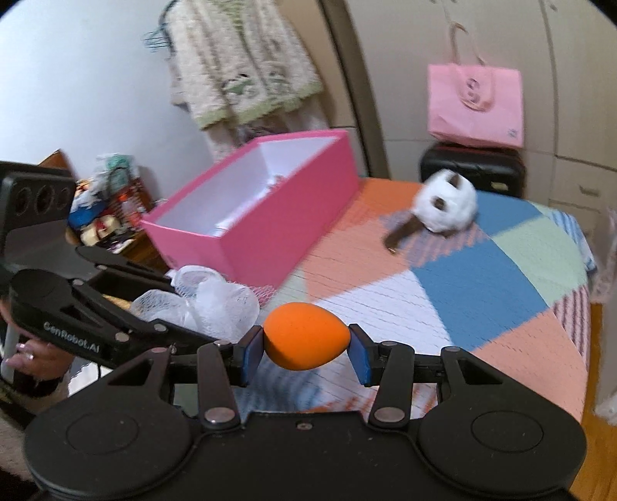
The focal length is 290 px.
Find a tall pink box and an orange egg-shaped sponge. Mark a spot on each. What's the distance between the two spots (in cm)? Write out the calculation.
Tall pink box: at (253, 214), depth ~ 29.0 cm
Orange egg-shaped sponge: at (305, 336), depth ~ 13.3 cm
Offset in the image plane ~ 10.1 cm
Depth offset = 29.0 - 13.3 = 15.7 cm
Distance = sqrt(offset in the image plane**2 + depth offset**2) = sqrt(10.1**2 + 15.7**2) = 18.7 cm
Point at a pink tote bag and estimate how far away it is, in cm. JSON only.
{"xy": [474, 103], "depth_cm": 64.9}
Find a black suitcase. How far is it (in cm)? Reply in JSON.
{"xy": [493, 169], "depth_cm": 67.4}
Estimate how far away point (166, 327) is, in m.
0.14
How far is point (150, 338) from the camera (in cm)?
12.9
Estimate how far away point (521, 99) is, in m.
0.54
